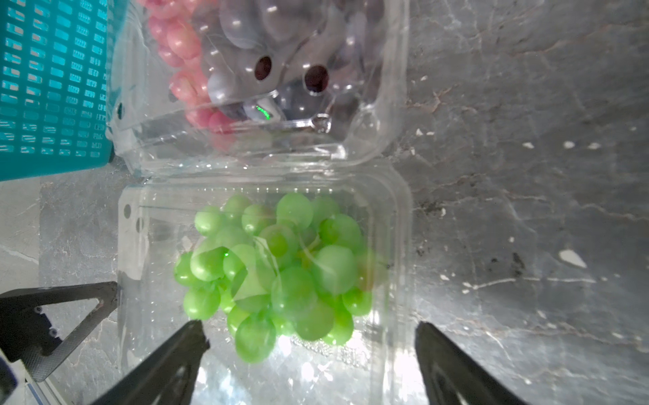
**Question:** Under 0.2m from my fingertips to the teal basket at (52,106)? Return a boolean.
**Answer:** False

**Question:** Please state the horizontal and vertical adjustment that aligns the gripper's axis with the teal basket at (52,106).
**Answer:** Left: 0.251m, up: 0.068m

